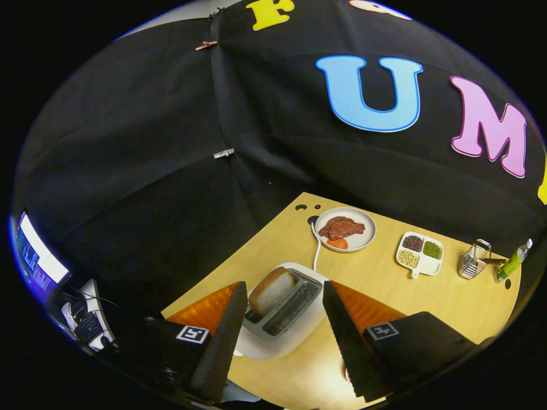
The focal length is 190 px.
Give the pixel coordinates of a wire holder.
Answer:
[474, 259]

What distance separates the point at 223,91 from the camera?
673 mm

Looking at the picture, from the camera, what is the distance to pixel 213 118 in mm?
733

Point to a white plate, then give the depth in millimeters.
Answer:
[363, 241], 520 millimeters

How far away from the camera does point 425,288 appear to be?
324 millimetres

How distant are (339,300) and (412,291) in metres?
0.43

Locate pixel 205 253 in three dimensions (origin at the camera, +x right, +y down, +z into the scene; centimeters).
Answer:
(-34.4, 27.1, 86.3)

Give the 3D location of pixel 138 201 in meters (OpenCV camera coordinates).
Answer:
(-0.535, -0.023, 0.599)

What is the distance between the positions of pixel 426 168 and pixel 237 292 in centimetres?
62.1

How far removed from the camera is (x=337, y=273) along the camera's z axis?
1.492 feet

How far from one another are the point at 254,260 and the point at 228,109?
0.74m

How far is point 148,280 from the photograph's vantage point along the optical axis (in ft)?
2.19

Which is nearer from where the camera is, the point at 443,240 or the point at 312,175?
the point at 443,240

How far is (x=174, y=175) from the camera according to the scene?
693 millimetres

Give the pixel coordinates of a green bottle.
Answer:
(513,262)

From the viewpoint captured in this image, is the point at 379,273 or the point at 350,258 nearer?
the point at 379,273

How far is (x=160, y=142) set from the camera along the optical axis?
1.972 ft

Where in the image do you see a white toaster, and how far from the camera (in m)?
(289,324), 0.225 m

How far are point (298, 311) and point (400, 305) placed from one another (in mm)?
301

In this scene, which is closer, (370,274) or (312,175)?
(370,274)

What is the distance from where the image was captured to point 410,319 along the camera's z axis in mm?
57

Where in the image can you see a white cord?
(317, 251)
